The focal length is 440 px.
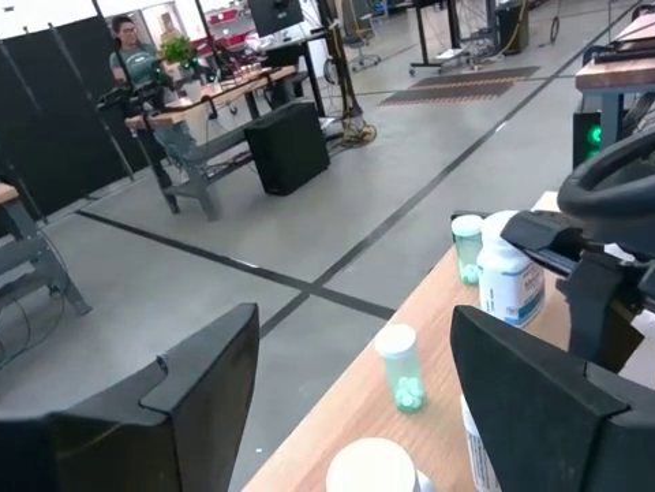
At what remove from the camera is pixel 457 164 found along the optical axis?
3.077 meters

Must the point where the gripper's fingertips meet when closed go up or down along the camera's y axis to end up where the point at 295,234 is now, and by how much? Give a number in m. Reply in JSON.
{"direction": "up", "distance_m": 0.093}

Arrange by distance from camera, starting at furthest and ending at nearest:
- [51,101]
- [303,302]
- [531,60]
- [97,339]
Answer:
1. [531,60]
2. [51,101]
3. [97,339]
4. [303,302]

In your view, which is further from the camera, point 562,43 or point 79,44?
point 562,43

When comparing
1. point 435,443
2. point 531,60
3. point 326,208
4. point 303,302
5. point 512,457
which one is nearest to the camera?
point 512,457

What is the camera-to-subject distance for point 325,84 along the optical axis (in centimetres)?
490.1

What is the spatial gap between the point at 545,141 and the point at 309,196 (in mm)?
1681

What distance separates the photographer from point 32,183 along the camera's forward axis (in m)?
4.176

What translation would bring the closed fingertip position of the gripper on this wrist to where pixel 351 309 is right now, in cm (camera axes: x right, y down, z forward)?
(9.8, 27.0, 190.9)

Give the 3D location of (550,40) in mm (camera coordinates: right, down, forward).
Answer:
(2483, -2288, 4927)

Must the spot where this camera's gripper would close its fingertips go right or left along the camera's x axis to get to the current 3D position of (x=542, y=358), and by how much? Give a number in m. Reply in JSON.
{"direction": "right", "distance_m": 0.028}

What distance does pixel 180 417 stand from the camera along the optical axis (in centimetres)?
6.0

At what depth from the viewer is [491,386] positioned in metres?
0.086

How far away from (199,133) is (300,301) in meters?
2.358

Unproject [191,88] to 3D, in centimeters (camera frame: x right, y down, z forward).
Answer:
(-110.6, -128.0, 358.0)

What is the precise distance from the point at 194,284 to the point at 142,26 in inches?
108.23

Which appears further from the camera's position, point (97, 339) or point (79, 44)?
point (79, 44)

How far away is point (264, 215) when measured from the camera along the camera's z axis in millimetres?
3215

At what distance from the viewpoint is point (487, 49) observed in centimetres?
492.7

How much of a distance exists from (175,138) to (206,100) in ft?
1.239

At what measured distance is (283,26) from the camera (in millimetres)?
4086

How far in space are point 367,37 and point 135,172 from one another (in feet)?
12.018

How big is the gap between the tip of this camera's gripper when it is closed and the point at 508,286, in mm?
262

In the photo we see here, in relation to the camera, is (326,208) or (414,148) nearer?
(326,208)

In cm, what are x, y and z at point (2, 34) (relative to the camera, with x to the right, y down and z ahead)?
(-291.4, -188.5, 389.7)

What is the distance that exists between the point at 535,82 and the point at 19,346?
451.6cm

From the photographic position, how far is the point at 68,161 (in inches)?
172.28
